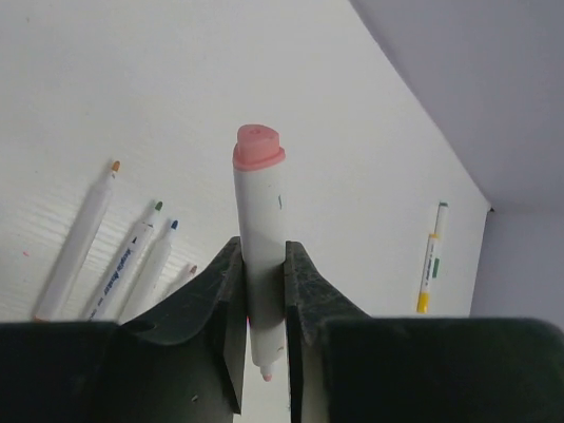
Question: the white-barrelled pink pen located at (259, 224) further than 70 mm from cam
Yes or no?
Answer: yes

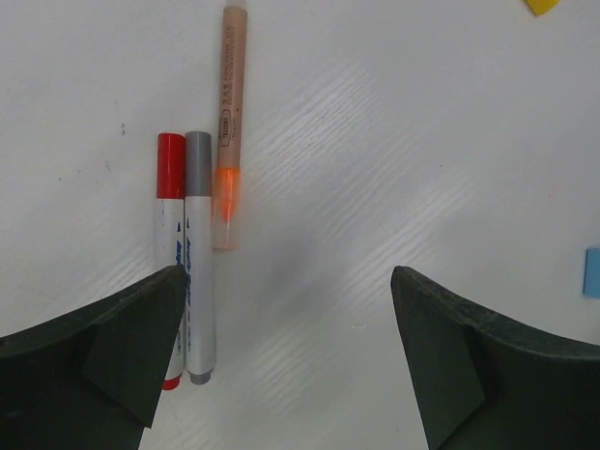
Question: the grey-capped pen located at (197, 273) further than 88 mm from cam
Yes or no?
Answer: yes

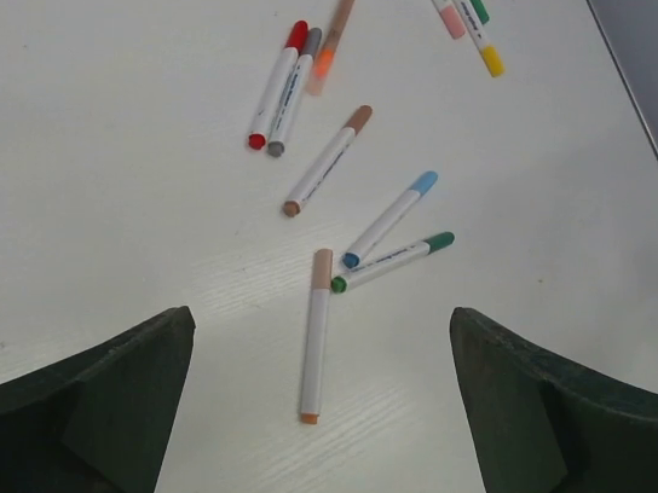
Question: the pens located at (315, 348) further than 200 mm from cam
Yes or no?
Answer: yes

